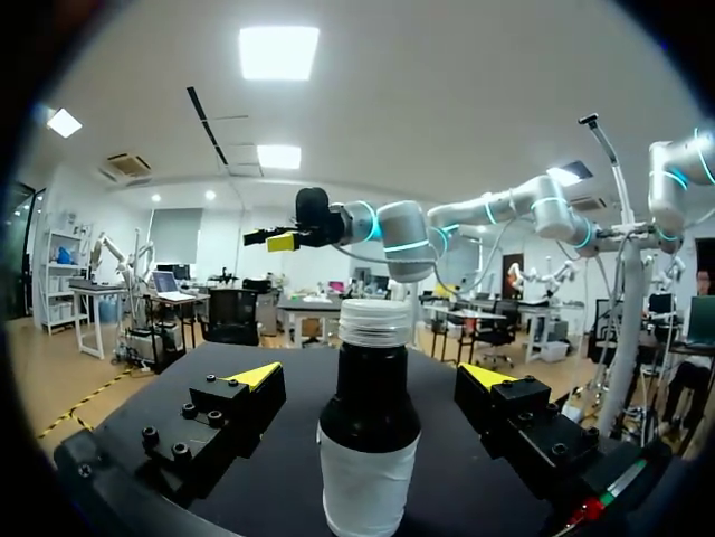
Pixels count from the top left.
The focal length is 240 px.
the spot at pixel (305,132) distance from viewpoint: 69.3 inches.
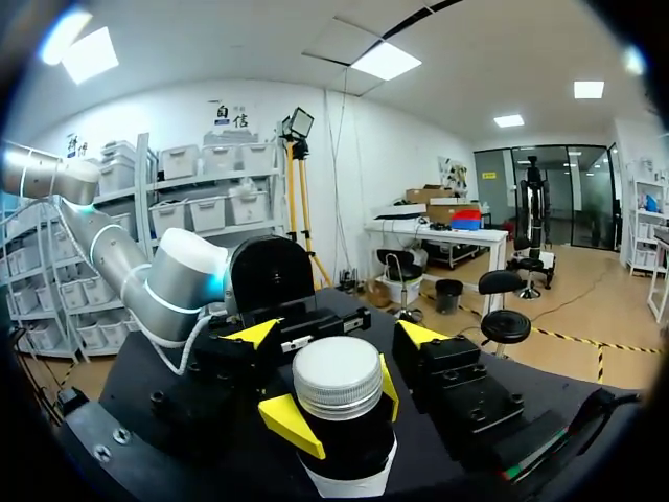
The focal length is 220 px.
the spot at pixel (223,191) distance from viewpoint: 64.1 inches.
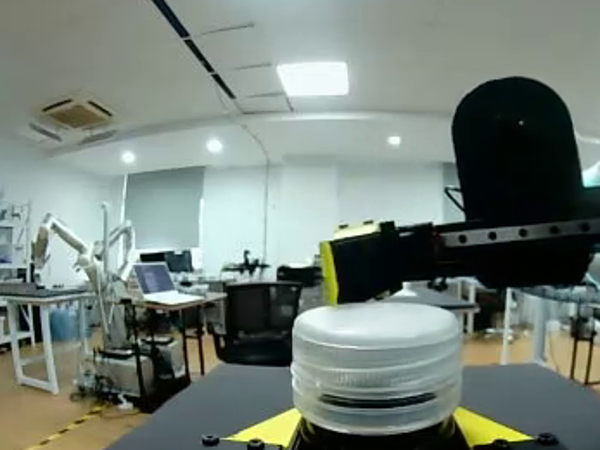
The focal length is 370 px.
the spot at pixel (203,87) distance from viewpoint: 96.7 inches.
